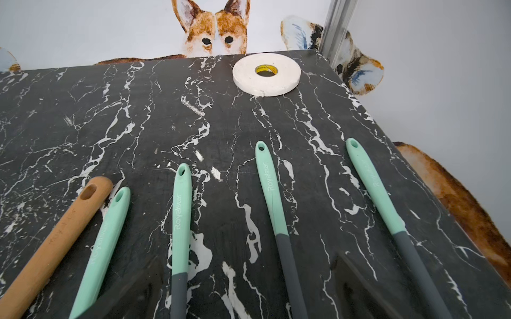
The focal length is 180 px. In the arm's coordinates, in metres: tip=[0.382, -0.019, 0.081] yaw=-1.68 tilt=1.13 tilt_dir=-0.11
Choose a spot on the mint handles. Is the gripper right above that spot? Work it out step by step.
Mint handles: at (181, 199)
Going straight down, the gripper lands at: (248, 281)
Error right in the image ≈ -0.066 m
Error up in the image ≈ 0.062 m
Image right, in the arm's axes = (cos(yaw), sin(yaw)) = (cos(-1.68), sin(-1.68)) = (-0.109, -0.994)
Image up, in the arm's axes = (-sin(yaw), cos(yaw)) = (0.994, -0.109)
Move = error right × image right + error up × image up = -0.066 × (-0.109, -0.994) + 0.062 × (0.994, -0.109) = (0.069, 0.059) m
Goal = tip + move = (0.382, -0.019) + (0.069, 0.059) = (0.451, 0.040) m
Length of the move = √(0.069² + 0.059²) = 0.091 m
Lined up (within 0.02 m)? 0.091 ≥ 0.02, so no
